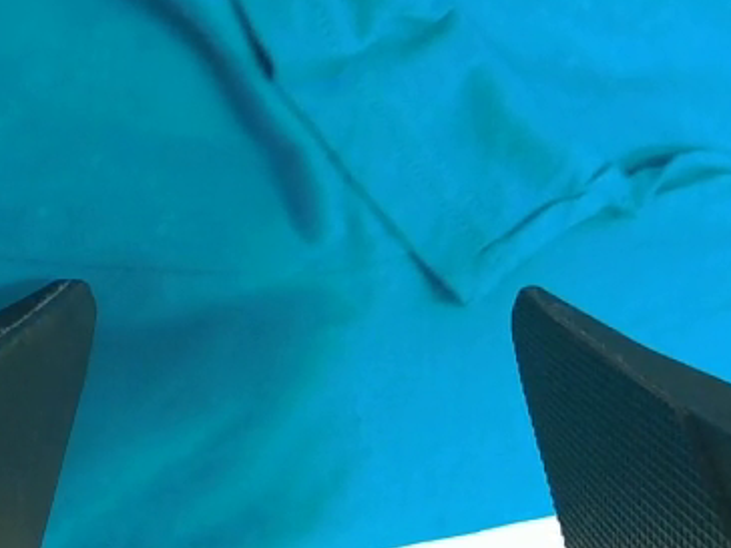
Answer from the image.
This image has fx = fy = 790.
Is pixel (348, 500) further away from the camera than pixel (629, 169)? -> no
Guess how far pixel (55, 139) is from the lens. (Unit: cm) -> approximately 14.8 centimetres
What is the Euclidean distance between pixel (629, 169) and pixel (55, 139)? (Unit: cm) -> approximately 18.5 centimetres
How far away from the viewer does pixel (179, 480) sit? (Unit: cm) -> approximately 17.4 centimetres
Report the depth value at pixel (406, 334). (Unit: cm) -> approximately 21.0 centimetres
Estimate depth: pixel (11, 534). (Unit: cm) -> approximately 11.2 centimetres
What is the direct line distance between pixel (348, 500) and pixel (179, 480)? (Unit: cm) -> approximately 4.9 centimetres
